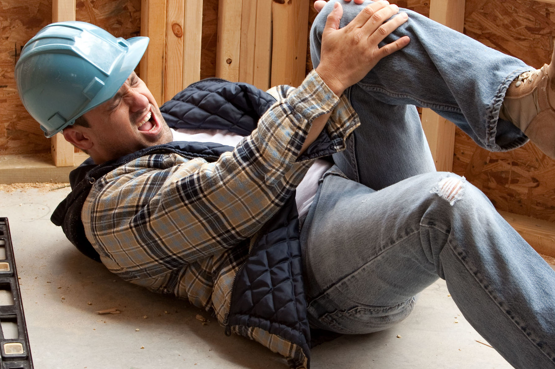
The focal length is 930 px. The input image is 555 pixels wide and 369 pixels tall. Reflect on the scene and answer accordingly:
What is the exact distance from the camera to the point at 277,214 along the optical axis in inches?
96.5

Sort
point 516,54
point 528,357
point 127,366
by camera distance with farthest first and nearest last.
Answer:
point 516,54
point 127,366
point 528,357

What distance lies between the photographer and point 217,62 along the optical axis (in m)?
3.84

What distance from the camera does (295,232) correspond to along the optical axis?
241cm

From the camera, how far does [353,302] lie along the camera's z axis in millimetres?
2358

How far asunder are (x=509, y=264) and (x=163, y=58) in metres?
2.03

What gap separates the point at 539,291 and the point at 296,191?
0.85 m

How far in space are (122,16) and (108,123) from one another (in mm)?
1252

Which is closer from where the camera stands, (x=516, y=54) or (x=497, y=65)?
(x=497, y=65)

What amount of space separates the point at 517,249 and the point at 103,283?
4.50ft

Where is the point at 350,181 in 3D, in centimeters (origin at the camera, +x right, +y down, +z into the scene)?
(20, -1, 256)

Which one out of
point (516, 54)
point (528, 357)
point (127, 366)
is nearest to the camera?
point (528, 357)

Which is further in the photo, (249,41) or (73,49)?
(249,41)

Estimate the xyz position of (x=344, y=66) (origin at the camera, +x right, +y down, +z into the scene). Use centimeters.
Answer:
(17, -29, 232)

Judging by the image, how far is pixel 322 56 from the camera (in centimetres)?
235

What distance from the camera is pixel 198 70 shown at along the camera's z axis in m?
3.72

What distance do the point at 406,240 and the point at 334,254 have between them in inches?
9.4

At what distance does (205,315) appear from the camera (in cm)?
271

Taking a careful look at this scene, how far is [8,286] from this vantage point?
2852 mm

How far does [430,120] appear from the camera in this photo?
3402 mm

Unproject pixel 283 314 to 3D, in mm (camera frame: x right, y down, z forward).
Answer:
(16, 325, 2318)

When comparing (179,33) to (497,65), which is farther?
(179,33)

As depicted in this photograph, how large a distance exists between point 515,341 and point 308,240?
61cm
